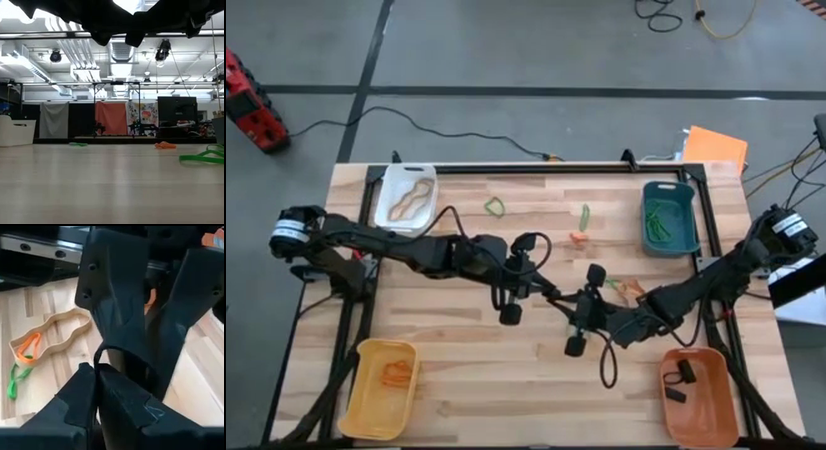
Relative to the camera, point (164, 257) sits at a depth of 146 mm.
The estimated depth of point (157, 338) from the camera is 124 mm.
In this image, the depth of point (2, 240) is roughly 136 mm.
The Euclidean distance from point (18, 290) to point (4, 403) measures 251 mm.
